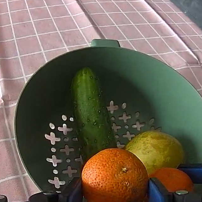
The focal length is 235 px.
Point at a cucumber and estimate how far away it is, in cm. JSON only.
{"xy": [91, 112], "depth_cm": 23.0}
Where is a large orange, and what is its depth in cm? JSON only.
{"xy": [114, 181], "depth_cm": 13.2}
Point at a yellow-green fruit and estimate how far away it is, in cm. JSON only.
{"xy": [154, 150], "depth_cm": 21.8}
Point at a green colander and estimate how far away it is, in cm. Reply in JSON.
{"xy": [147, 75], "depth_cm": 27.3}
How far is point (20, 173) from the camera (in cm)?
23.6
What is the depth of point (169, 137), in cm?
23.5
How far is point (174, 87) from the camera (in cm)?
26.5
